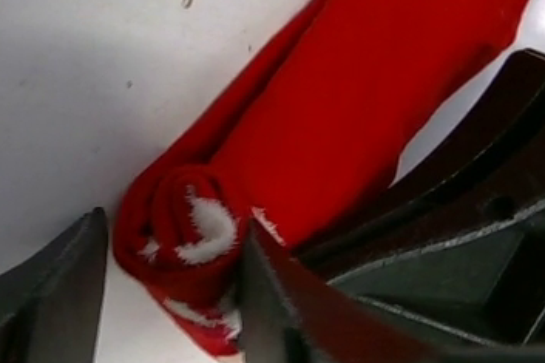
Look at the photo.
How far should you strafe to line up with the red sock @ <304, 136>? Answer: right 0.036 metres
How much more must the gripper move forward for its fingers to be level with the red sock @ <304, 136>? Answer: ~0.031 metres
